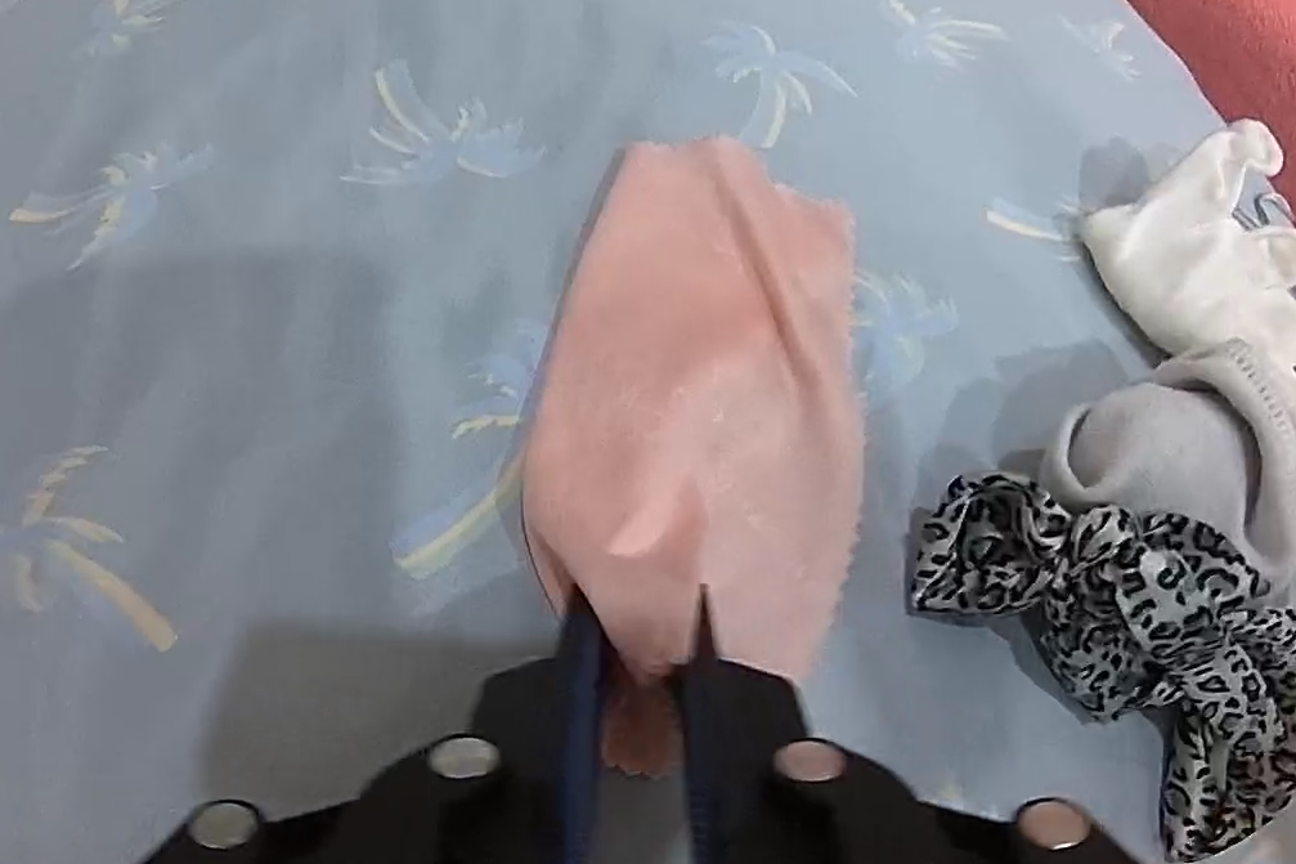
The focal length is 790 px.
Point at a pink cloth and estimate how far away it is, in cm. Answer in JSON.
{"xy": [695, 443], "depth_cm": 13.5}
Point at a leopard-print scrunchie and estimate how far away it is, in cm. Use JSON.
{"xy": [1139, 612], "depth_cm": 10.6}
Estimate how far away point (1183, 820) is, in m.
0.12
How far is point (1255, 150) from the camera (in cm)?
17.3
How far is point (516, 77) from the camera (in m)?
0.18
